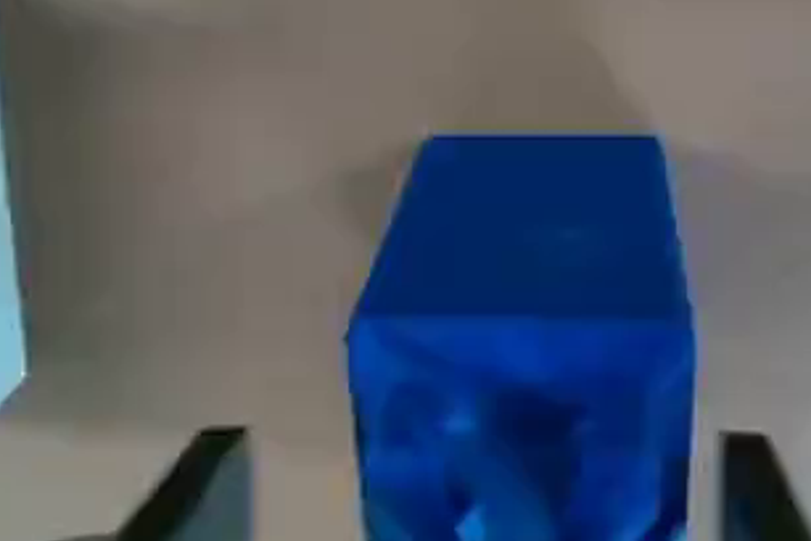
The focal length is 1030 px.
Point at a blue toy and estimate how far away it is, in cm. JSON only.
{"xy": [516, 410], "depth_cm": 12.3}
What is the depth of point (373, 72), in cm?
18.9
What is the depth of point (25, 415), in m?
0.22
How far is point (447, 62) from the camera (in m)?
0.19
